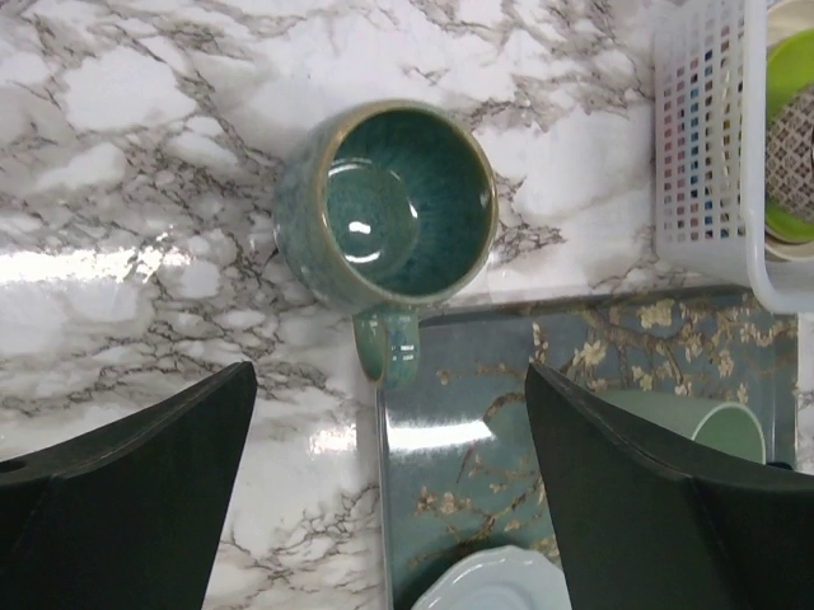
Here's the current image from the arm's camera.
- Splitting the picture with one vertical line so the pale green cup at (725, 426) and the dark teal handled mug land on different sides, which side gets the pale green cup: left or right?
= right
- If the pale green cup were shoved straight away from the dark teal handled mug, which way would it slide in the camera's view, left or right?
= right
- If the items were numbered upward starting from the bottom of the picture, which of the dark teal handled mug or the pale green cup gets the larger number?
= the dark teal handled mug
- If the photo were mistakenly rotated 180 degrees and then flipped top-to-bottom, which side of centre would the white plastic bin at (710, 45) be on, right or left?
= left
